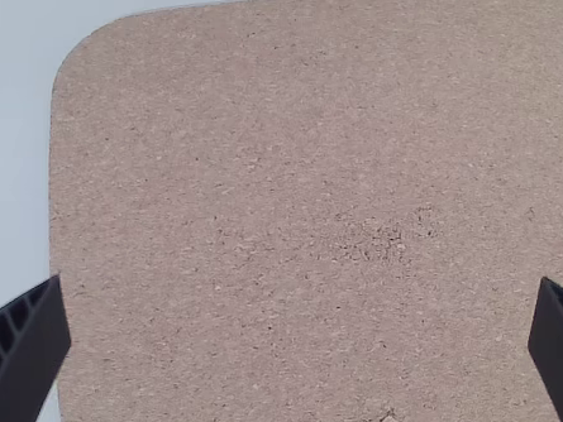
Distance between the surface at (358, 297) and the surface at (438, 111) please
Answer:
They're about 85mm apart.
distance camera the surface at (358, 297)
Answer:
Maybe 254mm.
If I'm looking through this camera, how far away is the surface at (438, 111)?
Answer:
280mm from the camera.
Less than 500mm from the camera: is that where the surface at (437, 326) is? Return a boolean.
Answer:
true
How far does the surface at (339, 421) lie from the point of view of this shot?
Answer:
I'd estimate 238mm.
